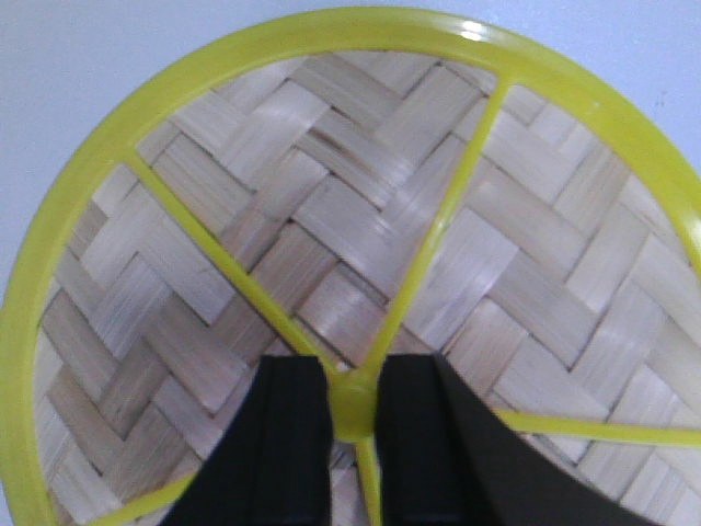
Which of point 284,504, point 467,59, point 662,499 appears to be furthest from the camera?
point 467,59

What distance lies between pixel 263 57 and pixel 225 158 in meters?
0.03

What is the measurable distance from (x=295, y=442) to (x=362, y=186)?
7.6 cm

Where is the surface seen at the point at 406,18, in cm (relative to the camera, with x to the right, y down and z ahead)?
(1.7, -6.7, 15.6)

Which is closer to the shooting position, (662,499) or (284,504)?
(284,504)

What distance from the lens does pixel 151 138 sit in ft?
0.51

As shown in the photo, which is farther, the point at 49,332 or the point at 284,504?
the point at 49,332

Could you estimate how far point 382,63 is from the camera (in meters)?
0.16

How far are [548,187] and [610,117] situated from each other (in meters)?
0.03

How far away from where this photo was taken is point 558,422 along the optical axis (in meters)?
0.13

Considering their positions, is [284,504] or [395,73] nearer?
[284,504]

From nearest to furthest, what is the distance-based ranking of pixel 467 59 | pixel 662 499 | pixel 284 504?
pixel 284 504, pixel 662 499, pixel 467 59

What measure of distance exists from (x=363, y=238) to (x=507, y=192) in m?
0.04

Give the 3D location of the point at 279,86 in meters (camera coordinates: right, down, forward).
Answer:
(-0.020, -0.048, 0.158)

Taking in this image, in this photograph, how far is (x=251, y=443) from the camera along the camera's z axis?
86 mm

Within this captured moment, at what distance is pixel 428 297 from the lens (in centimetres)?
13.9

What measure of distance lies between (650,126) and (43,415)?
0.609 feet

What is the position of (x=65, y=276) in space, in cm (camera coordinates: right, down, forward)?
(-7.9, 0.7, 15.3)

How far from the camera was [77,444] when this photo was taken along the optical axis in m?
0.14

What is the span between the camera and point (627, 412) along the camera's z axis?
136 millimetres

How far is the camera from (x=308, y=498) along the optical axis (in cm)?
7.6

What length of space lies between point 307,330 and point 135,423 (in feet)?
0.17

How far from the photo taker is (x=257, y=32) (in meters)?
0.16
